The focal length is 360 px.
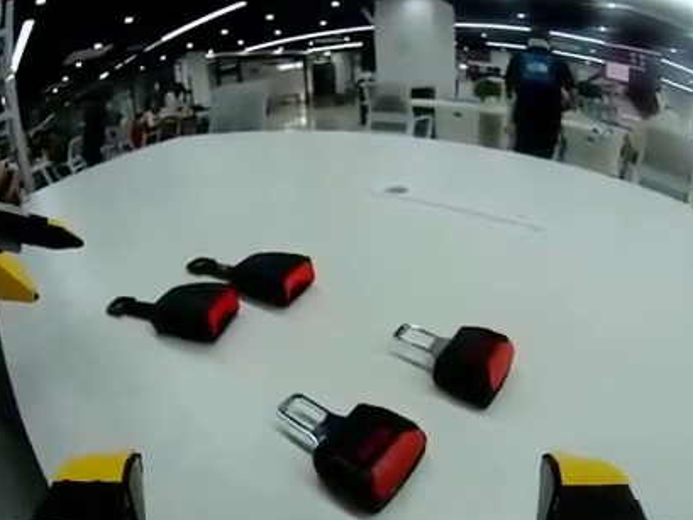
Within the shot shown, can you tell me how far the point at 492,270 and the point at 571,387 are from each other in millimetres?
182

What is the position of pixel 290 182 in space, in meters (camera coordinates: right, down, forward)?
(-0.113, -0.163, 0.726)

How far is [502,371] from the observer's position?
21.7 cm

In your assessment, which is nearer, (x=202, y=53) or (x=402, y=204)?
(x=402, y=204)

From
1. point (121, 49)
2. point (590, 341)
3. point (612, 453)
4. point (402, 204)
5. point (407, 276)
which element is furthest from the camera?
point (121, 49)

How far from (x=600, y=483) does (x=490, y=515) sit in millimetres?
106

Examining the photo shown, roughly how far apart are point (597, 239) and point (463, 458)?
47.7 centimetres

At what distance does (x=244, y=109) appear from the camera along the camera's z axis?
5.584 feet

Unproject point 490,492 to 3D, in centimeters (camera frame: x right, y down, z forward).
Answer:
(8.3, 12.5, 15.7)

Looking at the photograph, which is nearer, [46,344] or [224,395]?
[224,395]

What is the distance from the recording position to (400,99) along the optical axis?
2.836m

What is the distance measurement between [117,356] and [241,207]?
1.240 ft

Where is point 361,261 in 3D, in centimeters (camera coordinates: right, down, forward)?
(1.7, 0.2, 40.5)

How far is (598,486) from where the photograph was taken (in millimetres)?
65

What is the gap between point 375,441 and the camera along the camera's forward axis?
0.166m

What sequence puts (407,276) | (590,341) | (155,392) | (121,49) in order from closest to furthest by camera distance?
(155,392), (590,341), (407,276), (121,49)

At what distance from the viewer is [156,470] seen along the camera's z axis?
16.9 cm

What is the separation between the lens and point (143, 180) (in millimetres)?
904

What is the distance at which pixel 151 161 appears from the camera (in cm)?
115.9

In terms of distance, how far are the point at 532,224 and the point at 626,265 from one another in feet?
0.546

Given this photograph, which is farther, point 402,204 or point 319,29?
point 319,29

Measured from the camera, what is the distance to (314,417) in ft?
0.692

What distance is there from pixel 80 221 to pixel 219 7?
6.083m
